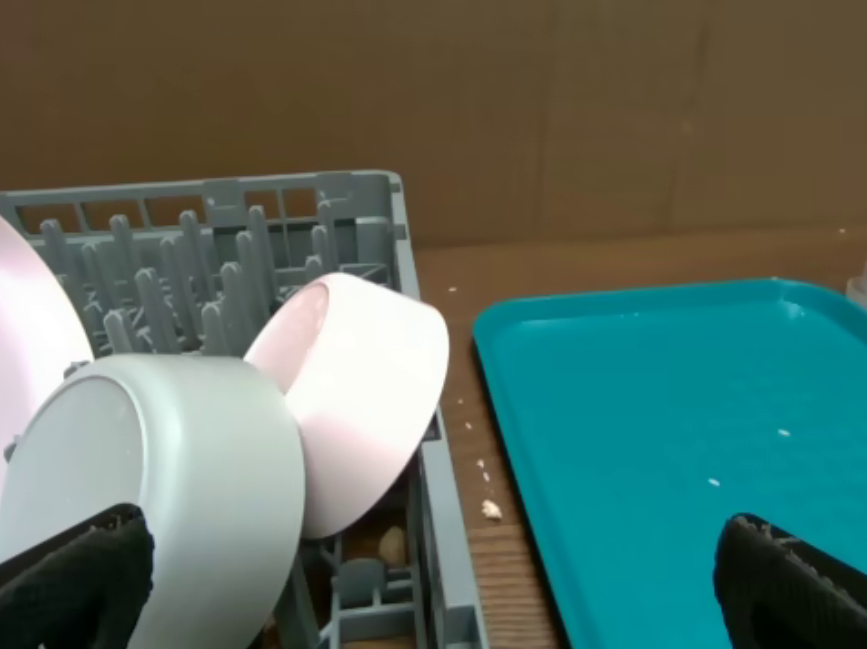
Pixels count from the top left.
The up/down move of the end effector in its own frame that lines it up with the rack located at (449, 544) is 2.3 inches down.
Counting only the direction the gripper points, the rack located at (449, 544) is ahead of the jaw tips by 2.2 inches.
